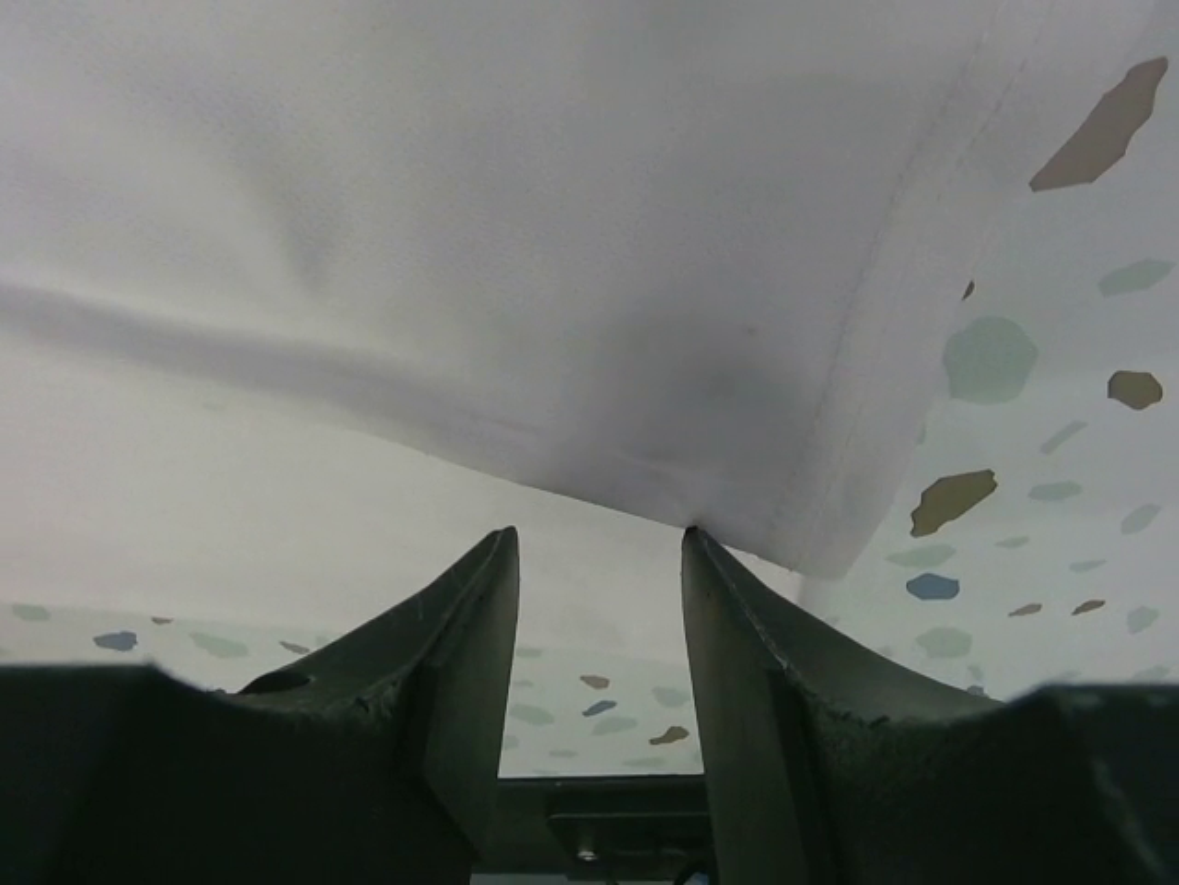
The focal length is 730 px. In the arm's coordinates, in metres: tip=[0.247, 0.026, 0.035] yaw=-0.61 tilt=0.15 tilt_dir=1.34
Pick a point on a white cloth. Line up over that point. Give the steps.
White cloth: pixel (629, 257)
Going straight down, the gripper lands at: (604, 456)
Offset right in the picture ≈ 0.005 m
Offset up in the picture ≈ 0.051 m
Picture right, in the arm's axes = (cos(yaw), sin(yaw)) = (cos(-0.61), sin(-0.61)) = (0.820, -0.573)
Picture up, in the arm's axes = (-sin(yaw), cos(yaw)) = (0.573, 0.820)
Move = offset right × picture right + offset up × picture up = 0.005 × (0.820, -0.573) + 0.051 × (0.573, 0.820) = (0.033, 0.039) m
New position = tip + move = (0.247, 0.026) + (0.033, 0.039) = (0.280, 0.065) m
Length of the move = √(0.033² + 0.039²) = 0.051 m
Lined up before the move (within 0.02 m)? 0.051 ≥ 0.02, so no
